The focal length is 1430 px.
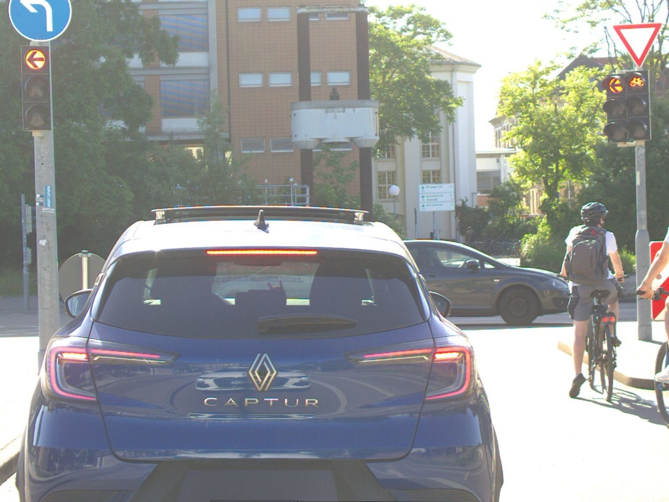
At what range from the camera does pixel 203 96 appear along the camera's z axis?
7949cm

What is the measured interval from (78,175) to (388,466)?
58.2m

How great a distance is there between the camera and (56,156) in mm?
52268

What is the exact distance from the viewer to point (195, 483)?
4898 mm

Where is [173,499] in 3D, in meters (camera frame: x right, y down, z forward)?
(-0.54, 0.83, 4.83)

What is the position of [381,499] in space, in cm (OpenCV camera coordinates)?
(16, 85, 491)

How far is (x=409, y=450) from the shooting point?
4904 mm

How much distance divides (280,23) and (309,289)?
75.5 metres

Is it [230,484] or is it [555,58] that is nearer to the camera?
[230,484]

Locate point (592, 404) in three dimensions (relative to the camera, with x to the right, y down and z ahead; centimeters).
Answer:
(228, 135, 1271)

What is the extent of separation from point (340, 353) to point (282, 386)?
0.26 metres

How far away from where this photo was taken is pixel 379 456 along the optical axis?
15.9 ft

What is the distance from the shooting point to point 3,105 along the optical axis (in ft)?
182

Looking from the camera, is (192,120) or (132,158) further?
(192,120)

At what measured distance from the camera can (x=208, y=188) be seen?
4220 centimetres

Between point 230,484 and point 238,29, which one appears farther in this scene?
point 238,29

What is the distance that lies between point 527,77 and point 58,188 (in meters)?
33.8

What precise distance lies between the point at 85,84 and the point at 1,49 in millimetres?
4181

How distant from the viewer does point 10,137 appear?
172 ft

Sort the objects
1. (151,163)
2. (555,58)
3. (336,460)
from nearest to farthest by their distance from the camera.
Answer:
(336,460)
(151,163)
(555,58)

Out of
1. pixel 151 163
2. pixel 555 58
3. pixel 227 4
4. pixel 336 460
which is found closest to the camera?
pixel 336 460

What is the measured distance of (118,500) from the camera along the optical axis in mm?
4822

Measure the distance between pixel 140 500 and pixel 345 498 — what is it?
70cm
